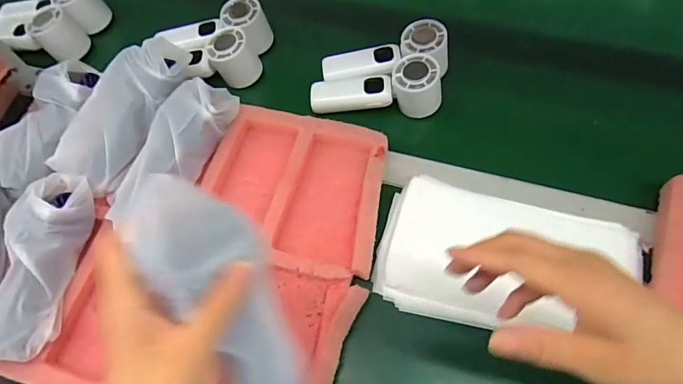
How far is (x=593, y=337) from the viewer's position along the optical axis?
235mm

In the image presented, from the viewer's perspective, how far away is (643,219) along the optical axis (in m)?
0.452

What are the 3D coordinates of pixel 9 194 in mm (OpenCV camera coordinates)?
(-350, 3, 461)

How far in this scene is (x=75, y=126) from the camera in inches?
18.19

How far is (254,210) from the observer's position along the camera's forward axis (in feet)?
1.533

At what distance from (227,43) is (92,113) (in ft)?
0.555

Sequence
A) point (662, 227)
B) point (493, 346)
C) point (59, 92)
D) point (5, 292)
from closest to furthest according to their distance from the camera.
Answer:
1. point (493, 346)
2. point (5, 292)
3. point (662, 227)
4. point (59, 92)

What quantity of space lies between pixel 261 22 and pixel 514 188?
0.367 meters

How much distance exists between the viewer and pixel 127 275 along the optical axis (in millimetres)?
252

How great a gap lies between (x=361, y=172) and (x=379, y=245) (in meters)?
0.083

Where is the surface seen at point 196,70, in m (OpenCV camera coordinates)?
(-0.179, -0.150, 0.538)

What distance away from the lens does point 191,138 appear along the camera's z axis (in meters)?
0.456

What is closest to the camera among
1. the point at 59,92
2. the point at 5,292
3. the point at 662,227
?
the point at 5,292

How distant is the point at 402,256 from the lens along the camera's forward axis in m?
0.445

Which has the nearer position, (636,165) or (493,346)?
(493,346)

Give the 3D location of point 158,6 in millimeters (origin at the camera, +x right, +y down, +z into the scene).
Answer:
(-273, -277, 652)

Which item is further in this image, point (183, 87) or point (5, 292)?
point (183, 87)

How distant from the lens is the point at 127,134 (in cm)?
47.4

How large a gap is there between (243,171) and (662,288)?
43.1cm

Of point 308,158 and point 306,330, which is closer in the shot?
point 306,330

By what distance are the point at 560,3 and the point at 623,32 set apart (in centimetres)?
11.8

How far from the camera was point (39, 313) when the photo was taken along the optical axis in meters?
0.403

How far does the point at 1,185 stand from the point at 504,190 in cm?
52.9
